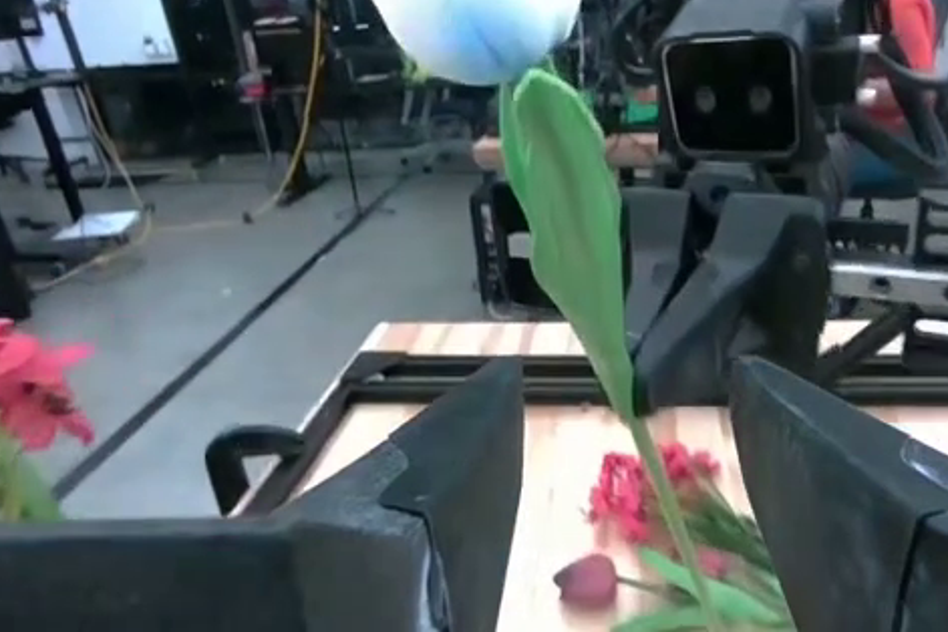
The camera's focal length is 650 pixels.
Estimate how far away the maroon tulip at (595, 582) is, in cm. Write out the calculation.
Real size ≈ 4.5 cm
Opposite edges: (560, 596), (616, 574)
Size in the image = √((616 - 560)² + (596 - 574)²) = 60 px
Depth = focal length × real size / size in the image = 650 × 4.5 / 60 = 48.8 cm
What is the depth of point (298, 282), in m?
3.115
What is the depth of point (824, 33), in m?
0.202
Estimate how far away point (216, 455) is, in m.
0.618
